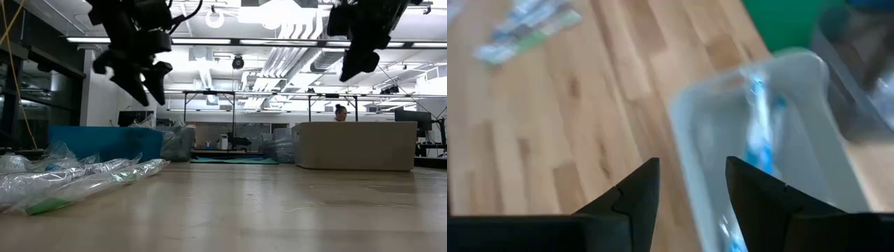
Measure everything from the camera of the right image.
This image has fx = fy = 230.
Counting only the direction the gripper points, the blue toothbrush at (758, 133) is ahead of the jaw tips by 4.7 inches.
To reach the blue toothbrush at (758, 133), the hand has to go right.
